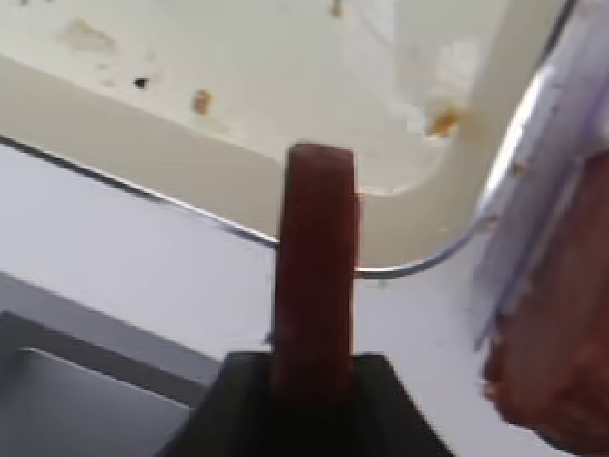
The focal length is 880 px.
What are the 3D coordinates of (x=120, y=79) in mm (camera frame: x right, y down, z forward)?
(-48, -39, 229)

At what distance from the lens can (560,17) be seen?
17.8cm

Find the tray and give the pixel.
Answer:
(586,10)

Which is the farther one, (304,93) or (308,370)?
(304,93)

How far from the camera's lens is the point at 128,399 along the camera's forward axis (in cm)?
49.4

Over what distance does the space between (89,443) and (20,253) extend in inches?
9.36

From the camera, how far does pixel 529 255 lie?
0.742 feet

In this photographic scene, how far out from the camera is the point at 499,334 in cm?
20.3

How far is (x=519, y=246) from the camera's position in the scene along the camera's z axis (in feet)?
0.754

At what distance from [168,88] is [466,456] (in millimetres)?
137

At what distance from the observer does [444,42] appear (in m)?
0.207

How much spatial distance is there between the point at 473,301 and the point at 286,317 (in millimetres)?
149

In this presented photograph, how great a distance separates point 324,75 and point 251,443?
5.39 inches

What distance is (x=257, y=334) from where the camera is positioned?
0.262 m

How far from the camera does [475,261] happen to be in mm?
235

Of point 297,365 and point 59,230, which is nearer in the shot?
point 297,365

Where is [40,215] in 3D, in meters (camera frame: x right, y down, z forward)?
(-0.076, -0.004, 0.258)

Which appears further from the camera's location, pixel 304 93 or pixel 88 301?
pixel 88 301
